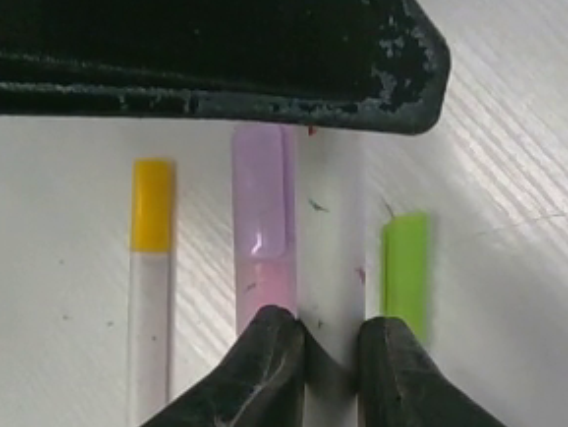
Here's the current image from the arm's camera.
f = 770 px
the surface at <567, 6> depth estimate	9.0 inches
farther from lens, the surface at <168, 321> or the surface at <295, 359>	the surface at <168, 321>
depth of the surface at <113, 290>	10.4 inches
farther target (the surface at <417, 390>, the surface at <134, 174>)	the surface at <134, 174>
